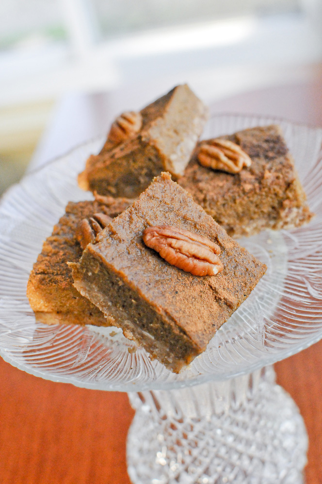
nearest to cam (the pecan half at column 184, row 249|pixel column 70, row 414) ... The pecan half at column 184, row 249.
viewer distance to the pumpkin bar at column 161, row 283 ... 21.8 cm.
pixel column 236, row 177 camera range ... 27.7 cm.
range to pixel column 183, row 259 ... 22.1 cm.
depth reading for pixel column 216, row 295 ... 22.1 cm.
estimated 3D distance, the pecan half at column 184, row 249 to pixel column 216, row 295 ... 1.9 cm.
